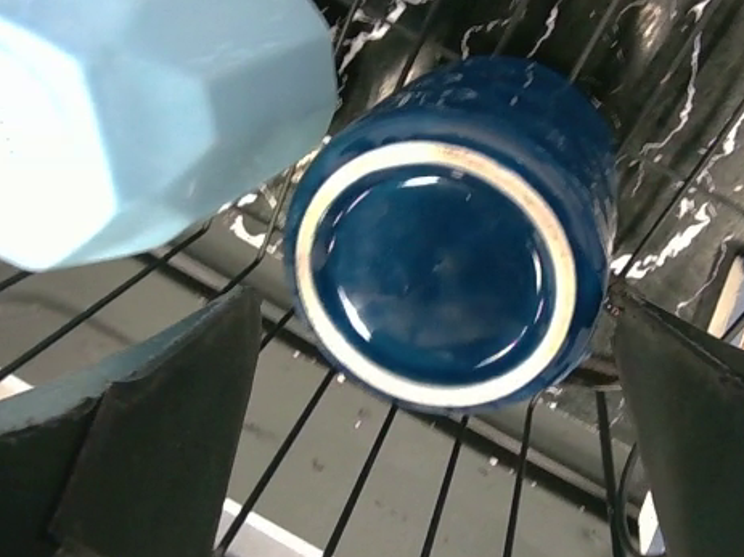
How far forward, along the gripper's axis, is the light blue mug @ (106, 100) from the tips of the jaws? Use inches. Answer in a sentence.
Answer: Looking down the gripper's axis, the fingertips are behind the light blue mug @ (106, 100) by 1.0 inches.
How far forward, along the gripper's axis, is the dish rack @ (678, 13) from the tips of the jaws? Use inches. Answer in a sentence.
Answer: Looking down the gripper's axis, the fingertips are behind the dish rack @ (678, 13) by 4.5 inches.
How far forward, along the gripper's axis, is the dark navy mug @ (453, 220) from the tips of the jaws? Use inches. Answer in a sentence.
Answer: Looking down the gripper's axis, the fingertips are behind the dark navy mug @ (453, 220) by 0.6 inches.
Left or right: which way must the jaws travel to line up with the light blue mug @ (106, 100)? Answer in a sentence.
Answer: The side of the gripper that the light blue mug @ (106, 100) is on is the left.
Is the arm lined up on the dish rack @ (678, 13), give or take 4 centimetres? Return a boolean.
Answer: False
